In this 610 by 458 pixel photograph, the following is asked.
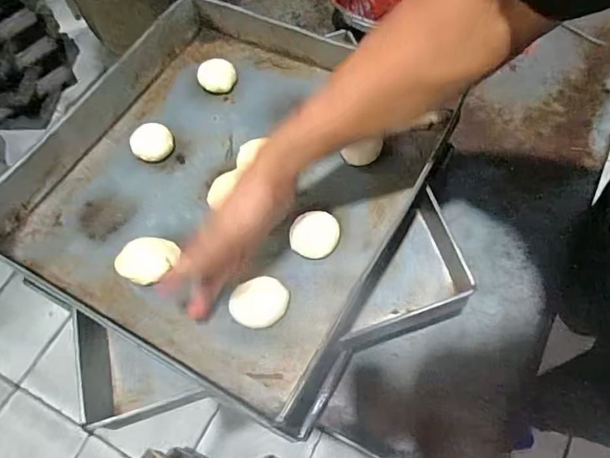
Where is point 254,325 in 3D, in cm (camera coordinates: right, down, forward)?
(-5.2, 10.5, 49.2)

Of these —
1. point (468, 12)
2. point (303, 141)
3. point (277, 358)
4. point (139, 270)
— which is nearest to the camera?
point (468, 12)

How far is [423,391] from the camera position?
1.801ft

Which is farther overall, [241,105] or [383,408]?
[241,105]

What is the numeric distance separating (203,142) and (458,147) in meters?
0.39

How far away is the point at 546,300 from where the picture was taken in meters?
0.57

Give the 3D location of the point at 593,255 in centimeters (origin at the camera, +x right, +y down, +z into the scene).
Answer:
(39.9, 3.6, 58.7)

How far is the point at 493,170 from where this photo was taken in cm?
68.0

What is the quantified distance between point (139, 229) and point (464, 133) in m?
0.50

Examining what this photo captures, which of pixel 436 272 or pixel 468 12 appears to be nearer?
pixel 468 12

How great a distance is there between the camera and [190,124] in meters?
0.66

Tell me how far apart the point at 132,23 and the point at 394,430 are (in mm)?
948

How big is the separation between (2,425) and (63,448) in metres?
0.18

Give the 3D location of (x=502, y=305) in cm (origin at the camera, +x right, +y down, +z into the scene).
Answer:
(26.4, 10.2, 57.6)

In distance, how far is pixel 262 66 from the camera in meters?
0.69

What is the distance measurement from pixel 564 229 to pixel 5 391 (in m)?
1.61

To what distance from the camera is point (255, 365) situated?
0.48 m

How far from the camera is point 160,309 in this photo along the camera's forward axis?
0.53 metres

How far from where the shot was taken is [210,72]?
26.43 inches

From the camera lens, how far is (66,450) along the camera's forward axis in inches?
54.78

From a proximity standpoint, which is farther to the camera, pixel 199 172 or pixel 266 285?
pixel 199 172

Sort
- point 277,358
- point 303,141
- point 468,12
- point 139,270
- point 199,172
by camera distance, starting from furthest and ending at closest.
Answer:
1. point 199,172
2. point 139,270
3. point 277,358
4. point 303,141
5. point 468,12

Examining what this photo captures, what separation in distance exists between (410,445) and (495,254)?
284mm
